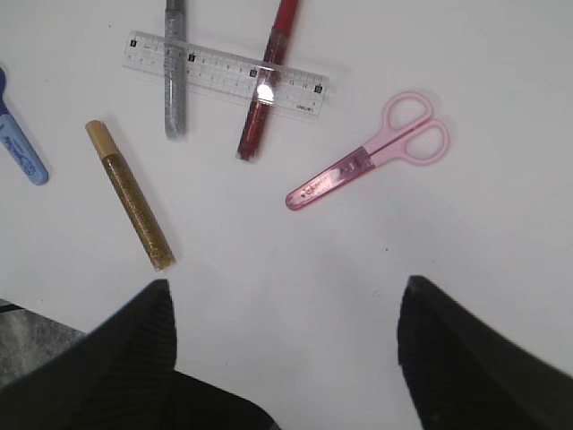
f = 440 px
Question: Which one's nearer, the spot at x=536, y=286 or the spot at x=222, y=208?
Answer: spot at x=536, y=286

Question: Which one's nearer, the spot at x=438, y=115 or the spot at x=74, y=90?
Answer: spot at x=438, y=115

Question: What's the depth of the spot at x=428, y=59 in this frame in millimeters? A rough figure will do.
Answer: 310

Question: Give me the depth of the pink scissors at pixel x=359, y=166. In millimeters, please. A rough figure will do.
Answer: 312

Question: I'm checking: the spot at x=320, y=133 further than 200 mm from the camera? True or false?
Answer: true

